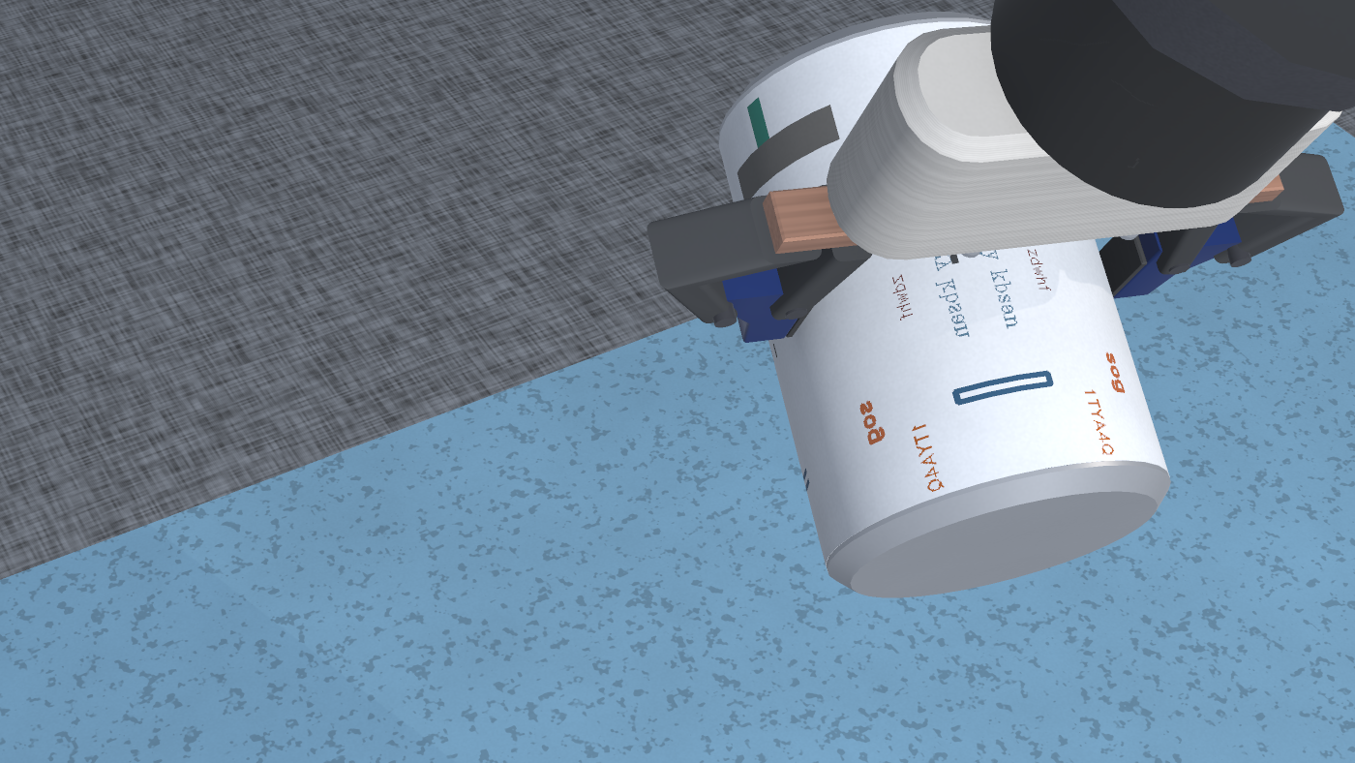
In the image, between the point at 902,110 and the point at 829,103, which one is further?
the point at 829,103

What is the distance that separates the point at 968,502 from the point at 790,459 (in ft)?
0.680

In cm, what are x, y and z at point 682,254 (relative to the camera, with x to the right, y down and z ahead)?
(0.1, -2.4, 39.9)

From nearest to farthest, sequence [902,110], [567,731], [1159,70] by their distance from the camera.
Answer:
[1159,70] → [902,110] → [567,731]

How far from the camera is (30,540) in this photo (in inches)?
65.37

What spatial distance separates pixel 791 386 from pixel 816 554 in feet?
0.495

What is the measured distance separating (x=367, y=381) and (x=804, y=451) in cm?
139.3

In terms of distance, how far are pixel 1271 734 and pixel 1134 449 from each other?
158 millimetres

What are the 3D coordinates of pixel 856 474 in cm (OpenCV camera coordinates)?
(3.6, 1.9, 42.6)

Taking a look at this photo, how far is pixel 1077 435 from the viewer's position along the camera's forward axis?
416 millimetres

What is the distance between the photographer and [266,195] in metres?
2.000

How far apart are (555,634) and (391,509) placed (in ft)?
0.219

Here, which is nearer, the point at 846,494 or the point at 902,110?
the point at 902,110

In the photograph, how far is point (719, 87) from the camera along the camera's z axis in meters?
2.149

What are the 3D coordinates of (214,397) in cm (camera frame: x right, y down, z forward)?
(-39.1, 1.3, 178.8)

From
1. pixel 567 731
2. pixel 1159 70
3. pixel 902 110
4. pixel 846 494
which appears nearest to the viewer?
pixel 1159 70

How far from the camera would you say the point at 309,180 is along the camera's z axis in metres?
2.018

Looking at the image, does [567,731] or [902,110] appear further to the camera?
[567,731]

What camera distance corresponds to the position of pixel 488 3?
2259 mm

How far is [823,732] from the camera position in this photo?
21.40 inches

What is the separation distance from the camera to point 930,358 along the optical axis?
42.1 centimetres

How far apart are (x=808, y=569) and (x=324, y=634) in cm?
13.3

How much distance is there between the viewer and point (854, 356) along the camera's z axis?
0.429 metres
